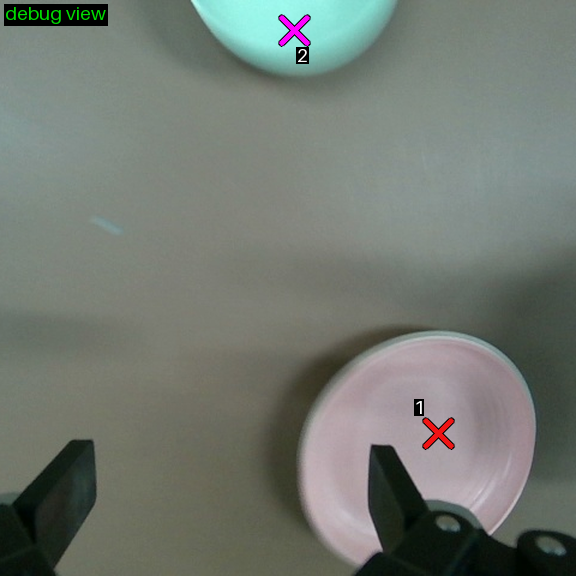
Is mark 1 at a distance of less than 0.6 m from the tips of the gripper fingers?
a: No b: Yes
b

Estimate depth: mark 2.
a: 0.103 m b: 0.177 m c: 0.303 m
c

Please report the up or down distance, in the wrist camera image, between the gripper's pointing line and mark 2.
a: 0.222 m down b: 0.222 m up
b

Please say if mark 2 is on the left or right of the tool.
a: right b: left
a

